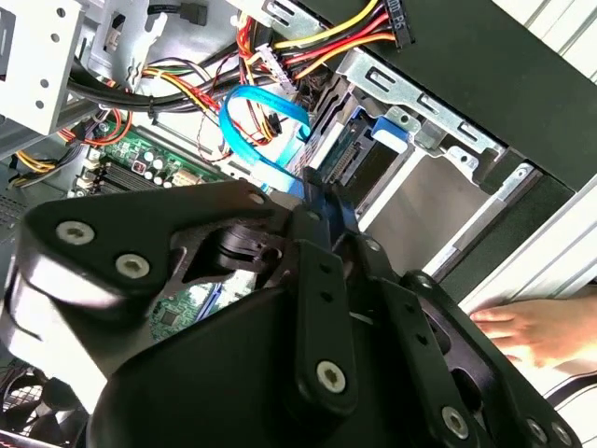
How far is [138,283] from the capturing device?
67 millimetres

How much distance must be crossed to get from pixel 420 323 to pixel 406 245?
0.178 metres

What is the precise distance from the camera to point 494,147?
0.161m

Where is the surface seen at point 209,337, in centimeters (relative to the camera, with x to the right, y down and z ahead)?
(-1.7, 2.2, 7.1)

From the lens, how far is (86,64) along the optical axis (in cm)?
24.6

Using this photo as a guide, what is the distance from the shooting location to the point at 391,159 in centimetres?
17.8

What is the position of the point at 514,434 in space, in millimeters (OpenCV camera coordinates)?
(47, 46, 79)

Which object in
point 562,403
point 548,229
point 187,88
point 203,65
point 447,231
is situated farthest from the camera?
point 562,403

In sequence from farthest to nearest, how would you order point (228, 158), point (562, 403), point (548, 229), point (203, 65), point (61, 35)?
point (562, 403), point (548, 229), point (228, 158), point (203, 65), point (61, 35)

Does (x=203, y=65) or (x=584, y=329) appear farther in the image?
(x=584, y=329)

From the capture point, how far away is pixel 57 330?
6.7 cm

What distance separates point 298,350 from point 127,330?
0.032m

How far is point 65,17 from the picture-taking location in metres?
0.142

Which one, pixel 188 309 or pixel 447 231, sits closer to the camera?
pixel 447 231

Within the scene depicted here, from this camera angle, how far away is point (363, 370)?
3.14 inches

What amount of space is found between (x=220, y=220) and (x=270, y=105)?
0.120m

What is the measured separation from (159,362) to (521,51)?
0.517 feet

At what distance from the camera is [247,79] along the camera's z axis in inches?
9.20

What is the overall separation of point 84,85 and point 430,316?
0.227m

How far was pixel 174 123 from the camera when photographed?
31.9 centimetres

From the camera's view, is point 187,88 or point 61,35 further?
point 187,88

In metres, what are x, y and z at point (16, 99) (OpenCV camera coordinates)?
(-0.121, -0.053, 0.157)

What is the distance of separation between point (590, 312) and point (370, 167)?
0.383 metres
